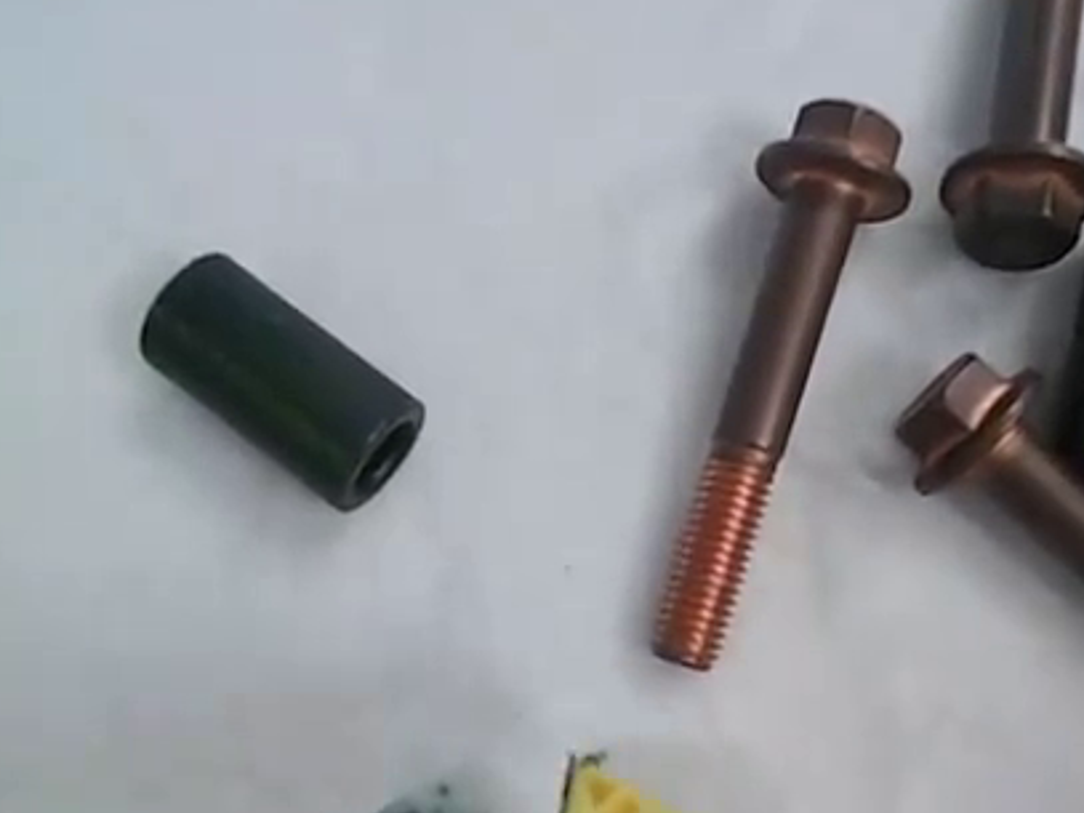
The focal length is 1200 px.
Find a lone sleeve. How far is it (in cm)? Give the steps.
Position in the image: (280, 379)
Edge pixels: (163, 291), (396, 468)
Span in the image = √((396 - 163)² + (468 - 291)²) = 293 px
Real span ≈ 3.8 cm
Depth = focal length · real span / span in the image = 1200 · 3.8 / 293 = 15.6 cm
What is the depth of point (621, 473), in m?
0.171
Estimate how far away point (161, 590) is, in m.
0.169
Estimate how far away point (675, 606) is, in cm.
16.3
